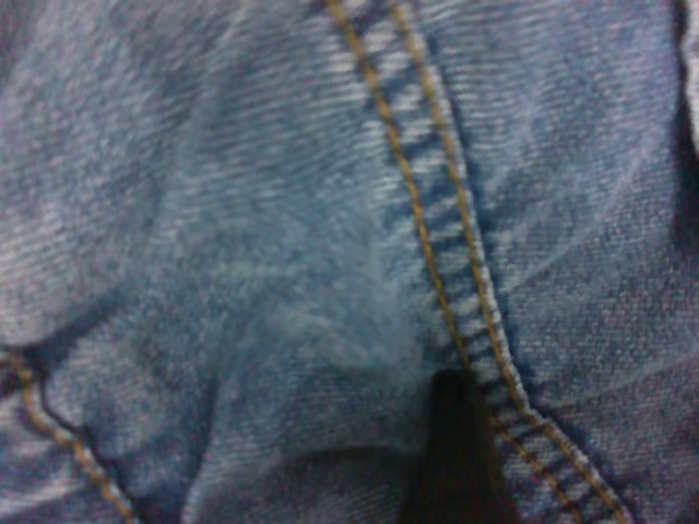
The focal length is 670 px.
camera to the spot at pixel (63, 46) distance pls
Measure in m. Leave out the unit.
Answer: 0.103
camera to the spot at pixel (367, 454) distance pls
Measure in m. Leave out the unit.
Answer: 0.115
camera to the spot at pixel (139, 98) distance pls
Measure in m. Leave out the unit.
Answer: 0.106
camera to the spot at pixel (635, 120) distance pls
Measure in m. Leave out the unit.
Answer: 0.114
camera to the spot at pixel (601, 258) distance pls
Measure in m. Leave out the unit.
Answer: 0.117
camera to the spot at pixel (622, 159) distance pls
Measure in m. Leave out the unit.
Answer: 0.115
